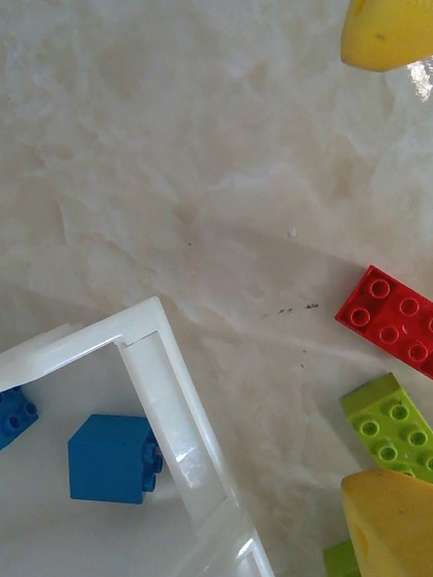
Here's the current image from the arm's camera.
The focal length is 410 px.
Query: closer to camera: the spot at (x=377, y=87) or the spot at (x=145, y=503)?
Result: spot at (x=377, y=87)
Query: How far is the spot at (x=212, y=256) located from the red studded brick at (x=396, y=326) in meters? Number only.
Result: 0.098
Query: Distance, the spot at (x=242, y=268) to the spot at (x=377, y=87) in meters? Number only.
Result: 0.112
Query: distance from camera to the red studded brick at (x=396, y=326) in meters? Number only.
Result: 0.197
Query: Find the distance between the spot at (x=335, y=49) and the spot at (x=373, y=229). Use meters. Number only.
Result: 0.092
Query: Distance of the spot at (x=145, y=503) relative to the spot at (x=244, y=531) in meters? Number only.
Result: 0.064
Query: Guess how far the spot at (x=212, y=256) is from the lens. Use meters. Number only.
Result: 0.220
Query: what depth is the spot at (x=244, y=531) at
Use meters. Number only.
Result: 0.207
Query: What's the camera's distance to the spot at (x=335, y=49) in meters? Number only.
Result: 0.196
